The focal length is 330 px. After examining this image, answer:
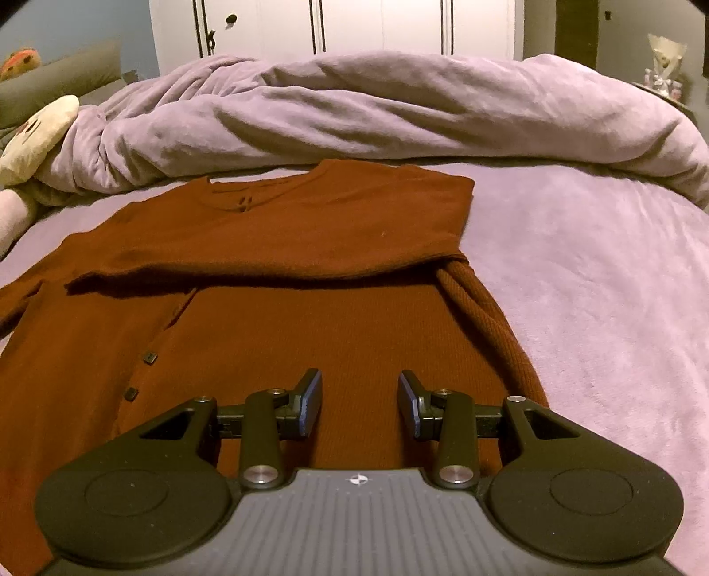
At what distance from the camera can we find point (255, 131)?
398mm

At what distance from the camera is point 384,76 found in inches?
14.63

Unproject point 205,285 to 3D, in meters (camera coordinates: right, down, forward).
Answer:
(-0.113, -0.008, 0.225)

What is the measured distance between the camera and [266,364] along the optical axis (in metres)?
0.172

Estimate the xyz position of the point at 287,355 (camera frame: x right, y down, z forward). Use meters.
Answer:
(-0.039, 0.032, 0.177)

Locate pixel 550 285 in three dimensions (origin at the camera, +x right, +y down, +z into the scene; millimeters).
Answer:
(140, -8, 212)

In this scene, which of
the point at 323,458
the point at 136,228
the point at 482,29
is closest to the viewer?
the point at 323,458

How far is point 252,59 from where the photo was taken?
73.5 cm

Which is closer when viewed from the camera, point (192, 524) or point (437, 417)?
point (192, 524)

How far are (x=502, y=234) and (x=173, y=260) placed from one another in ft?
0.905

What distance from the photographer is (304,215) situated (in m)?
0.296

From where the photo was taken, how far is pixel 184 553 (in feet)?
0.108

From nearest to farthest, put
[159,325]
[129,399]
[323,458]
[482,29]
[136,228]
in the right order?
[323,458]
[129,399]
[159,325]
[136,228]
[482,29]

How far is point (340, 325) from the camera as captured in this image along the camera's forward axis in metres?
0.193

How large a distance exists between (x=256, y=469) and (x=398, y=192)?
0.287m

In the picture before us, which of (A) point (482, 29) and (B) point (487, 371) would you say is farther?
(A) point (482, 29)

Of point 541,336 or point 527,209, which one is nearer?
point 541,336

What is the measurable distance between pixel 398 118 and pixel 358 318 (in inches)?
12.25

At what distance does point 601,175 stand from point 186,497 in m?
0.550

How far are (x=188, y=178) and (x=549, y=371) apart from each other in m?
0.533

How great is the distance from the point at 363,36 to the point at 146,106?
1560 mm

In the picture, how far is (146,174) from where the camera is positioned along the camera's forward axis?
452mm

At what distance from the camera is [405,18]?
142.7 centimetres
